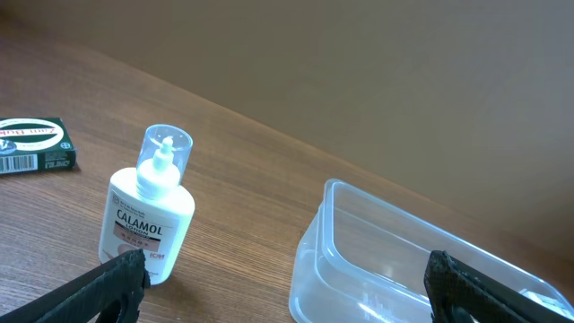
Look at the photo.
To put the small white Calamol bottle @ (150,205) dead centre, is aiming the camera a bit more to the left the correct fix?
[A] yes
[B] no
[A]
After a vertical flip of this frame, where would the small green box @ (37,147) appear: left or right?
[A] right
[B] left
[B]
